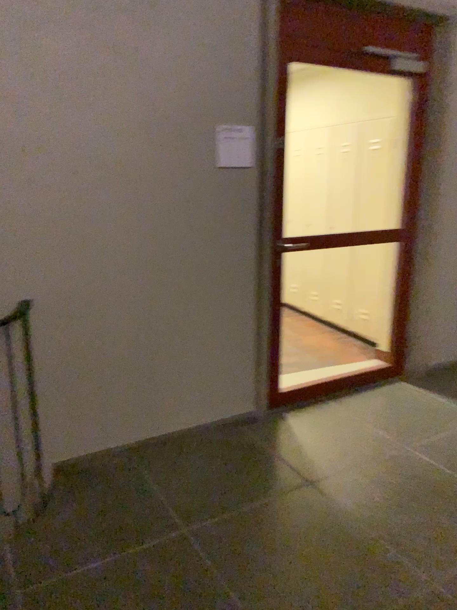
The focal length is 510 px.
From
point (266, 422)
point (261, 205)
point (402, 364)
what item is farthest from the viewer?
point (402, 364)

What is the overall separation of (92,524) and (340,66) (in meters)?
2.71

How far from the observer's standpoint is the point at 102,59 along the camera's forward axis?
7.40ft

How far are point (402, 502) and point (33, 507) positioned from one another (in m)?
1.70

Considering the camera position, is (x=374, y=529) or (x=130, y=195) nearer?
(x=374, y=529)

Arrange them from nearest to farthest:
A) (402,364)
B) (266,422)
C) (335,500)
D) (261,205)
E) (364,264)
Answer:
(335,500) → (261,205) → (266,422) → (402,364) → (364,264)

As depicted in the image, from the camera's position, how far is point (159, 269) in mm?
2607

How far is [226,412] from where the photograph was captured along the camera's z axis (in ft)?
9.86

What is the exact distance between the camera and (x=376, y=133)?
4086 millimetres

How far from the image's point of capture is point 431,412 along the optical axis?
3203 mm

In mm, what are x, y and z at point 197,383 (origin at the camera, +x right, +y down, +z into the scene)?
(-169, 481, 2867)

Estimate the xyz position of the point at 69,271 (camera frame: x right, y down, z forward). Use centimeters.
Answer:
(-74, -12, 238)

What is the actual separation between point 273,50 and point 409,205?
146 cm

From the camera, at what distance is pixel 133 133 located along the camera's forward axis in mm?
2391

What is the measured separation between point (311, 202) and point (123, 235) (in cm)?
286

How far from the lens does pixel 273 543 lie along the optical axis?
2.07 metres

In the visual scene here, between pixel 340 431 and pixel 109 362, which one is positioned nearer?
pixel 109 362

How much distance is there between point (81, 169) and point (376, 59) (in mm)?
1909

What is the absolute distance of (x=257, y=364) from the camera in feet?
9.91

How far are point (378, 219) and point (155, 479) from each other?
276 centimetres

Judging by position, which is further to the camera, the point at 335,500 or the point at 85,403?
the point at 85,403

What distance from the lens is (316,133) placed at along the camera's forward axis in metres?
4.78

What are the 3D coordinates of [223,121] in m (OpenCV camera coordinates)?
(-0.02, -0.91, 2.60)
